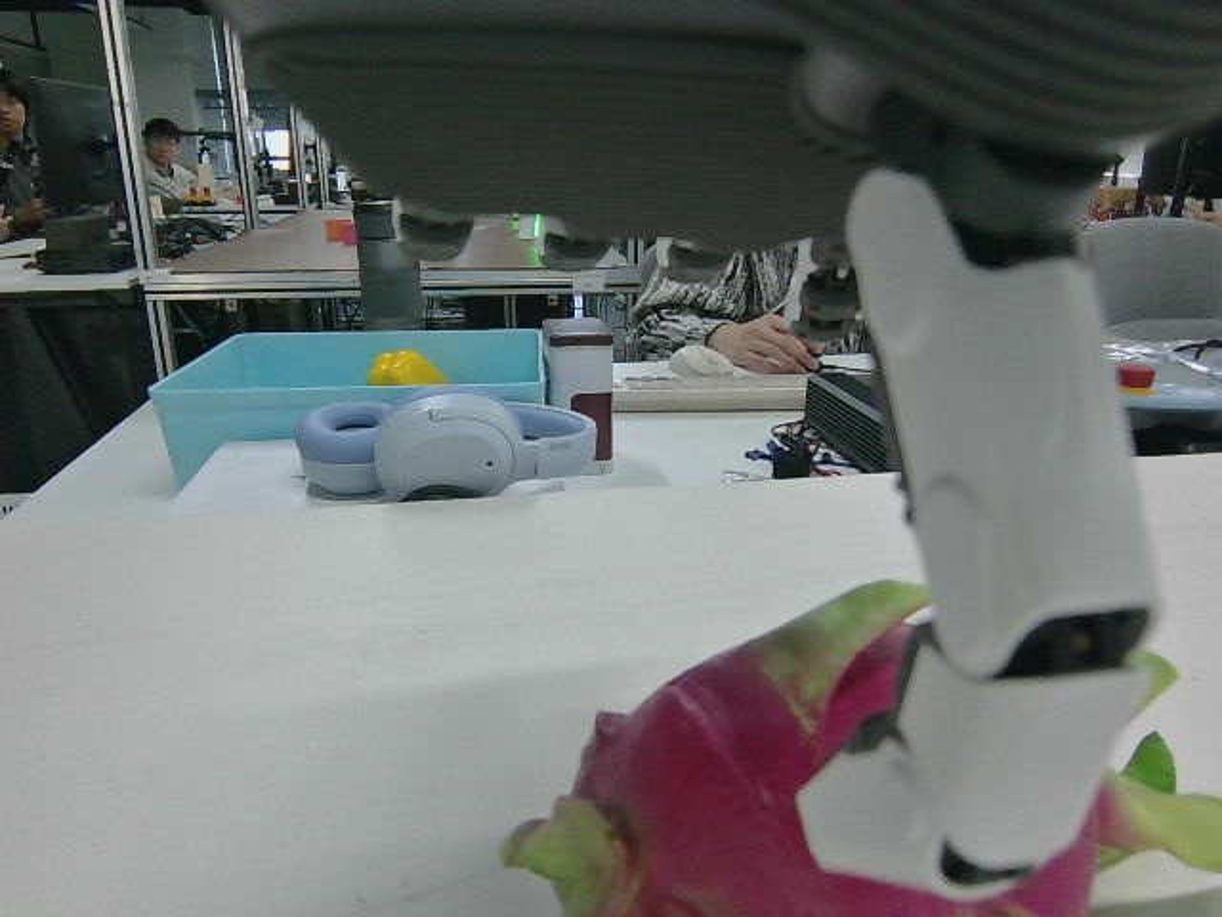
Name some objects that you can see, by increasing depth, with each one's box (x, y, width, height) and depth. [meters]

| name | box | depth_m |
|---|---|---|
| blue headphones | [296, 386, 300, 115] | 0.538 |
| red emergency stop button | [1117, 363, 38, 27] | 0.727 |
| yellow fruit | [367, 348, 82, 38] | 0.833 |
| light blue plastic bin | [149, 329, 395, 158] | 0.908 |
| white keyboard | [613, 374, 195, 37] | 1.017 |

